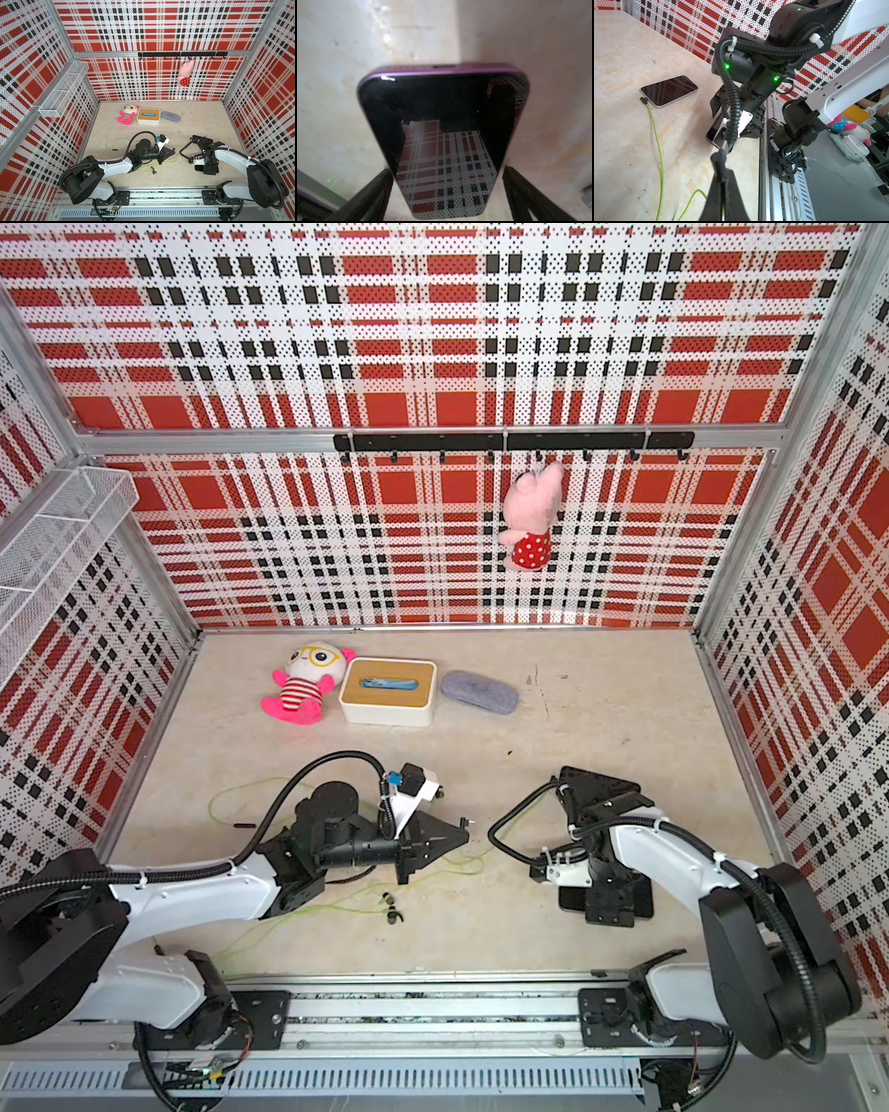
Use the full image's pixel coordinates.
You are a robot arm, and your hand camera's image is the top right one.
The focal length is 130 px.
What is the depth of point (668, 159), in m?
0.242
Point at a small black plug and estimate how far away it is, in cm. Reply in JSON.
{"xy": [719, 155], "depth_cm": 7.5}
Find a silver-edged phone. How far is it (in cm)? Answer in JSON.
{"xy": [669, 91], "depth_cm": 35.0}
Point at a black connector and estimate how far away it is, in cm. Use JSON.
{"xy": [643, 100], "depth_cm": 29.9}
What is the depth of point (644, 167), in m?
0.217
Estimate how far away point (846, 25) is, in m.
0.181
